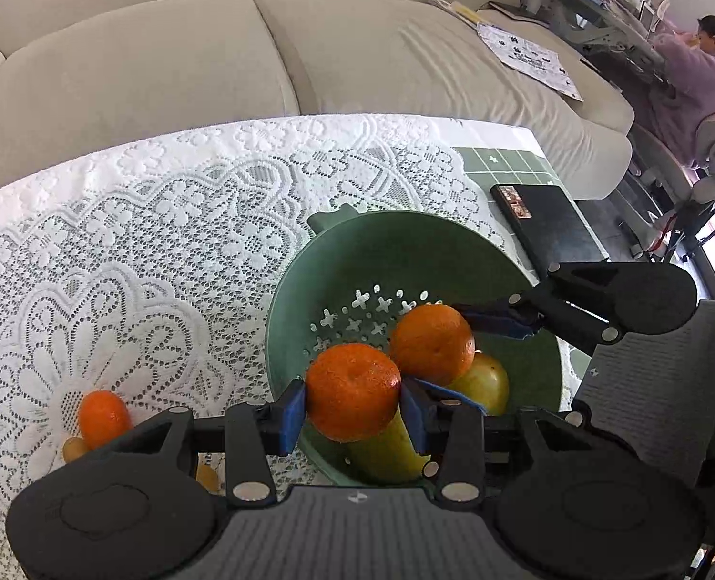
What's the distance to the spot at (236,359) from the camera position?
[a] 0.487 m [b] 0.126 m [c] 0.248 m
c
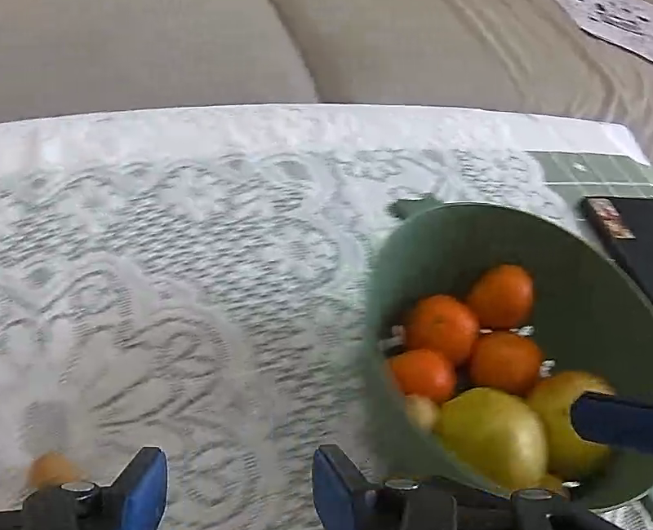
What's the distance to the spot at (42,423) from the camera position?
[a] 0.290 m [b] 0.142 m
a
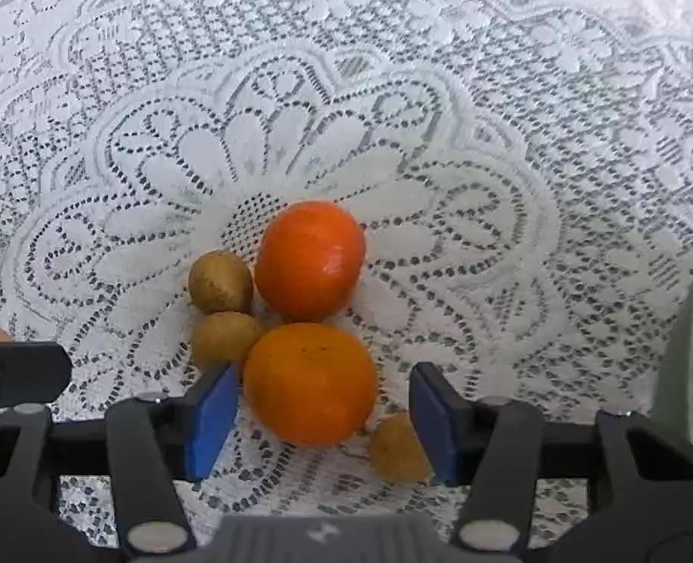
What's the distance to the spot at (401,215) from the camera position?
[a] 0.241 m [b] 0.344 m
a
